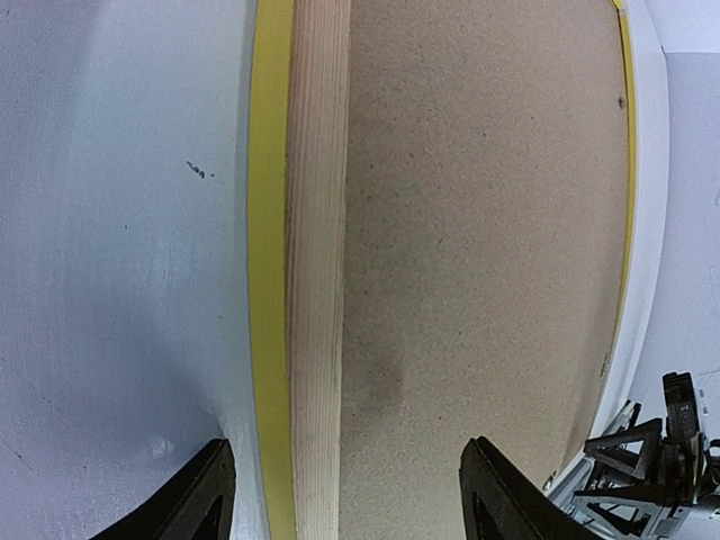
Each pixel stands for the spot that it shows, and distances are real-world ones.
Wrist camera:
(1) need distance the spot at pixel (464, 477) to the spot at pixel (386, 140)
Solution: Around 9.8 centimeters
(2) need distance the spot at pixel (26, 290) to the spot at pixel (444, 429)
Solution: Around 15.5 centimeters
(3) need distance the spot at pixel (387, 144) to the spot at pixel (368, 153)
Solution: Around 0.8 centimeters
(4) If I'm looking through this camera, how far away is the spot at pixel (387, 144)?
Solution: Around 10.8 centimeters
(5) Determine whether the spot at pixel (368, 153) or the spot at pixel (542, 332) is closer to the camera.
Solution: The spot at pixel (368, 153)
(6) Would you say the spot at pixel (26, 290) sits under 3 centimeters away from the camera? True or false?
Solution: False
